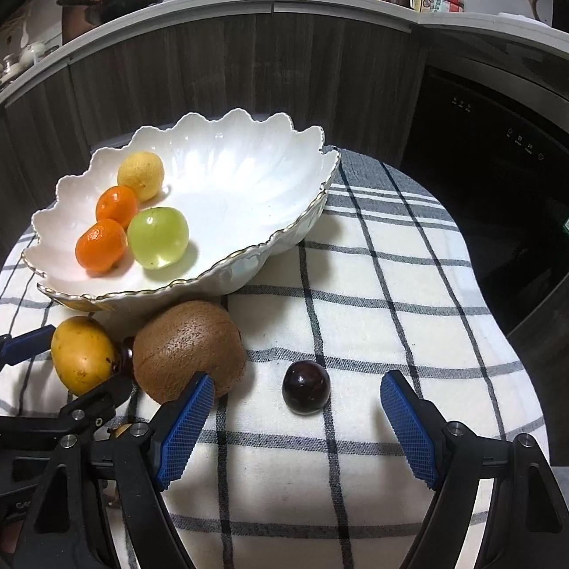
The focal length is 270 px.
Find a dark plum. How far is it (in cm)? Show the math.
Position in the image: (305, 386)
Edge pixels: (282, 388), (330, 388)
Apparent size = 330 - 282 = 48 px
Physical size ~ 2.5 cm
Depth = focal length * physical size / apparent size = 270 * 2.5 / 48 = 14.1 cm
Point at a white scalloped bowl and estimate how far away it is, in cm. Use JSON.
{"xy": [249, 174], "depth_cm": 26.7}
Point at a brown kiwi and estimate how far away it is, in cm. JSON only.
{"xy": [187, 348], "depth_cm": 11.6}
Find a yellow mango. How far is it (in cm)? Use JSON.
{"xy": [82, 352], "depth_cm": 12.0}
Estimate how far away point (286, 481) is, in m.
0.120
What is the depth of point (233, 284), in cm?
14.4
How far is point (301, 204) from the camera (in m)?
0.205
